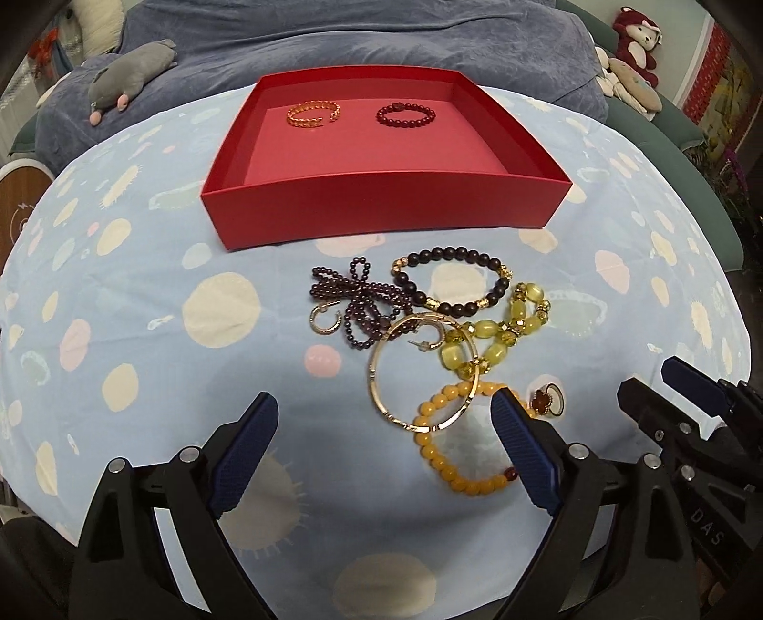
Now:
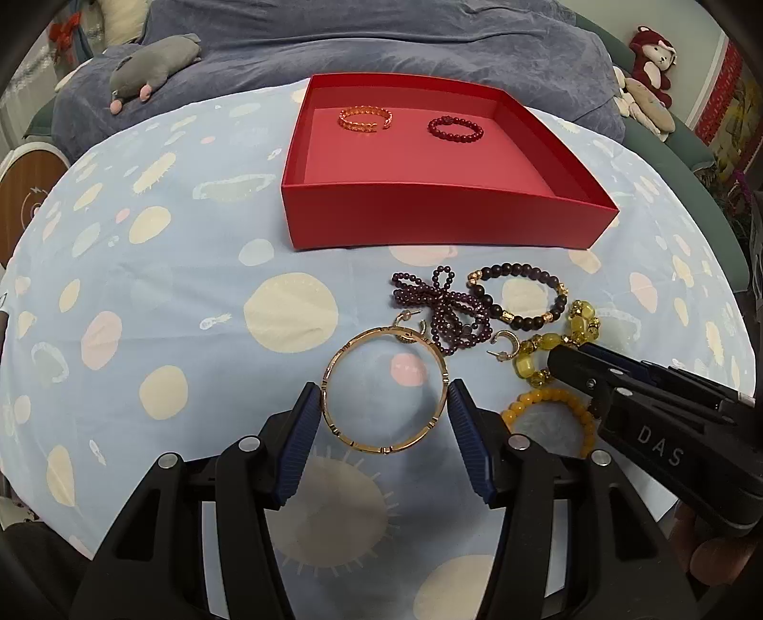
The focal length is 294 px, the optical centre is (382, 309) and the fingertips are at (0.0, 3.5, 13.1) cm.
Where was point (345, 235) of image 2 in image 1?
[274, 232]
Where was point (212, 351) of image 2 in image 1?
[157, 349]
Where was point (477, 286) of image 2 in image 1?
[400, 273]
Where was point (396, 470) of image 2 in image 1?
[306, 461]
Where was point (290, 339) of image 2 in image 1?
[218, 334]
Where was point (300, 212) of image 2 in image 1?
[224, 216]
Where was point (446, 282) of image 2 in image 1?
[363, 273]
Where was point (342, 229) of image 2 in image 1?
[270, 227]
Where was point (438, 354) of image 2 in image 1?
[354, 346]
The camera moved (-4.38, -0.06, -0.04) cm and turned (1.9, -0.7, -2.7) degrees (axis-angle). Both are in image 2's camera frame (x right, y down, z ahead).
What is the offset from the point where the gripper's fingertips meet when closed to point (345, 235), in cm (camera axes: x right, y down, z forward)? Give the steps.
In image 1: (274, 232)
Lens distortion: too large to triangulate
Depth ≈ 17.1 cm
Right of the camera ≈ -2.2 cm
Down from the camera ≈ -4.5 cm
From the fingertips = (right, down, depth) − fingertips = (-2.2, -4.5, 17.1) − (0.0, 3.5, 13.1) = (-2.2, -8.0, 4.0) cm
Between the fingers? no
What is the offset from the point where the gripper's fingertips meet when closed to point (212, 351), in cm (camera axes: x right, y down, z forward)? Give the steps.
In image 1: (157, 349)
Lens distortion: too large to triangulate
Depth ≈ 14.1 cm
Right of the camera ≈ -9.3 cm
Down from the camera ≈ 2.3 cm
From the fingertips = (right, down, depth) − fingertips = (-9.3, 2.3, 14.1) − (0.0, 3.5, 13.1) = (-9.3, -1.2, 1.0) cm
Between the fingers? no
